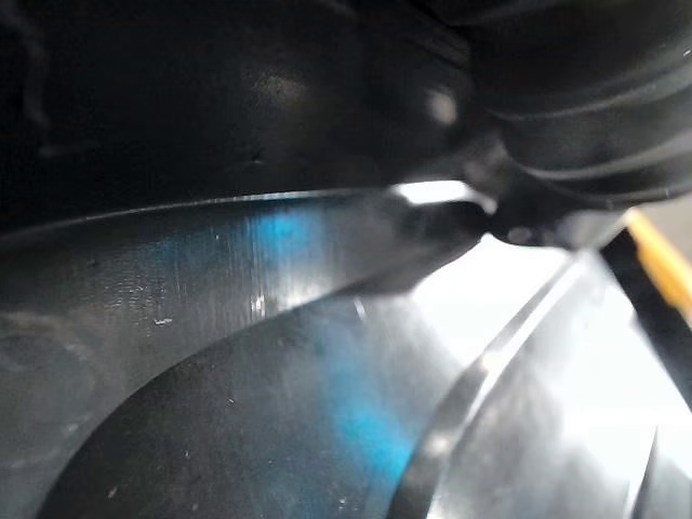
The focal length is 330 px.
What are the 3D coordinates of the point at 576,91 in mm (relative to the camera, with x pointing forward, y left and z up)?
(48, -32, 25)

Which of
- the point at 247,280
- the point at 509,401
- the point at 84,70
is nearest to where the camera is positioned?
the point at 84,70

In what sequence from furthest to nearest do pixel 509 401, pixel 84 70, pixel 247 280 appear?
1. pixel 509 401
2. pixel 247 280
3. pixel 84 70

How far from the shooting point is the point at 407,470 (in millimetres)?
81

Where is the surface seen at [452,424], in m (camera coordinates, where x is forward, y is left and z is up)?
(0.091, -0.027, -0.043)

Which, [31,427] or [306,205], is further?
[306,205]

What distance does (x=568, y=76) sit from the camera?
4.7 centimetres

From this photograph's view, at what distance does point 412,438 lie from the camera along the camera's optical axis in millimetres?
86

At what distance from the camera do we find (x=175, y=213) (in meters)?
0.06

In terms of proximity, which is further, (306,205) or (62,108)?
(306,205)

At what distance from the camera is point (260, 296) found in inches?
2.91

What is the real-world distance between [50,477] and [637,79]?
9.8cm

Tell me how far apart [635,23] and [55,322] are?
8.8 cm

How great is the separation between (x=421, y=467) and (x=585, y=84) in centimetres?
8.6

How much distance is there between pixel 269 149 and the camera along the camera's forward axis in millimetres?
64

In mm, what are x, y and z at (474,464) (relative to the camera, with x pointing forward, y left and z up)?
(90, -32, -53)

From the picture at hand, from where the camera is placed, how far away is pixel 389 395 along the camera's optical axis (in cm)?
8.5

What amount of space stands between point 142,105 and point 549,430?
13.7 centimetres

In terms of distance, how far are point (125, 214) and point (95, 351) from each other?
0.02 meters

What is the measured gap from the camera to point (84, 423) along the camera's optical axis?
5.2 centimetres

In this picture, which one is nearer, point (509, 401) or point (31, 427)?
point (31, 427)

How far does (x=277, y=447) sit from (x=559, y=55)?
8.2 cm

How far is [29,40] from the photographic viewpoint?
0.04 m
